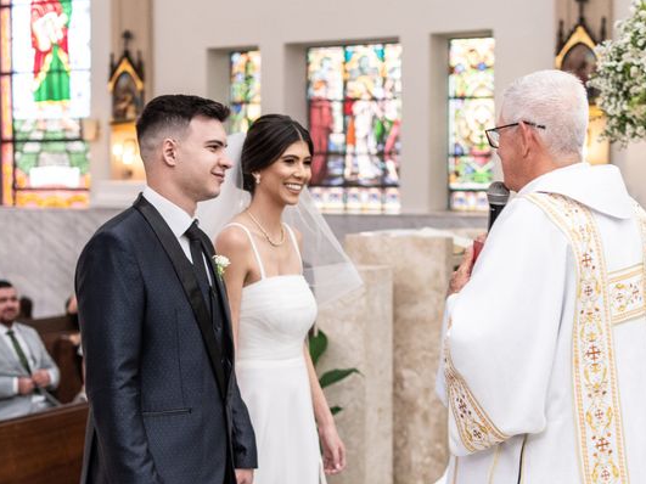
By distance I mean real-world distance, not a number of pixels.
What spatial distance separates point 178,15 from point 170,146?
474 inches

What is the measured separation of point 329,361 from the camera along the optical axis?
6559 mm

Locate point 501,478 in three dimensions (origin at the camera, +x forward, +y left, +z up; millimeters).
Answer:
(2733, -398, -527)

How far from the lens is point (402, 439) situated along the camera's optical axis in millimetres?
6923

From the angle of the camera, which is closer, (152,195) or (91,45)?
(152,195)

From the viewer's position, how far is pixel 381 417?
665 cm

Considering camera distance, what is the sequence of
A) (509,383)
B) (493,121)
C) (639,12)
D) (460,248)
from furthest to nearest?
(493,121)
(460,248)
(639,12)
(509,383)

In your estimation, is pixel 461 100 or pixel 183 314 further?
pixel 461 100

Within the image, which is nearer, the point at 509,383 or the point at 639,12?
the point at 509,383

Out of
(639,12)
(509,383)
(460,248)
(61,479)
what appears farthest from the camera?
(460,248)

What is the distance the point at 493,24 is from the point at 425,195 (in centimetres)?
191

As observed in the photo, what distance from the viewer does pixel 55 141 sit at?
53.0ft

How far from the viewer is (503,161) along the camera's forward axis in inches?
110

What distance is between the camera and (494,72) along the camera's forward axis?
12.8 metres

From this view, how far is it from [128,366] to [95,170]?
41.7 ft

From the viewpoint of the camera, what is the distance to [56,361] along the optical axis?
8.54 m

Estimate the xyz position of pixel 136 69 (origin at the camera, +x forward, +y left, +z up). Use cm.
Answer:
(1458, 222, 205)

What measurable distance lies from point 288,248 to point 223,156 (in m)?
0.96

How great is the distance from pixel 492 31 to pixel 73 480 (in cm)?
825

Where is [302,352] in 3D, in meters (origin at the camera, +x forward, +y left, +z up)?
(3.94, 0.07, -0.35)

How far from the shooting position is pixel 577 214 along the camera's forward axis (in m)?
2.71

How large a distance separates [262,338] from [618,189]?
1.38m

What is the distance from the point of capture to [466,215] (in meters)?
12.7
